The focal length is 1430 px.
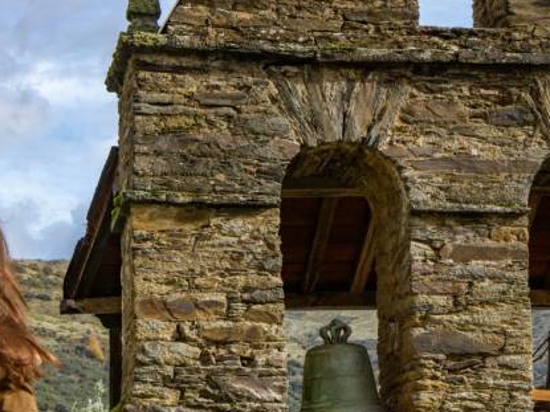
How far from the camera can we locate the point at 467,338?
359 inches

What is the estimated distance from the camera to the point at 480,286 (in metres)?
9.21

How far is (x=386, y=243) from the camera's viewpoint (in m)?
9.79

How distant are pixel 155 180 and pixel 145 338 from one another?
1.01 m

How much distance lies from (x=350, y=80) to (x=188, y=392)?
2.30 m

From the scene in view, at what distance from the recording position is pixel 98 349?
1233 inches

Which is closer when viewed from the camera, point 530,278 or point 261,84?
point 261,84

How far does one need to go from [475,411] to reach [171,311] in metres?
2.01

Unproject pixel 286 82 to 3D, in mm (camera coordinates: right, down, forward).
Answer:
(78, -801, 9335)

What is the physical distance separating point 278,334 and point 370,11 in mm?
2280

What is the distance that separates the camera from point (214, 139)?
361 inches

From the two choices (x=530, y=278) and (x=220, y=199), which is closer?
(x=220, y=199)

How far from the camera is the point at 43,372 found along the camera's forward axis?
11.6 feet

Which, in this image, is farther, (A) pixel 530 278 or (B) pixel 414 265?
(A) pixel 530 278

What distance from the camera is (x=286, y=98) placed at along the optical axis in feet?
30.5

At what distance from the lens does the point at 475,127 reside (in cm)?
947

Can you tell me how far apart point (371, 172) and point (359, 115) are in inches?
24.4

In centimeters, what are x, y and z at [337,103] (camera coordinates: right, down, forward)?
(40, -66, 932)

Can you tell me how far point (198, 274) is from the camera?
8.99 m

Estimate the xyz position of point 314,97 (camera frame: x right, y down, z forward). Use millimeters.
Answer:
(258, -705, 9318)

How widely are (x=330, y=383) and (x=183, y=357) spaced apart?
1141 mm
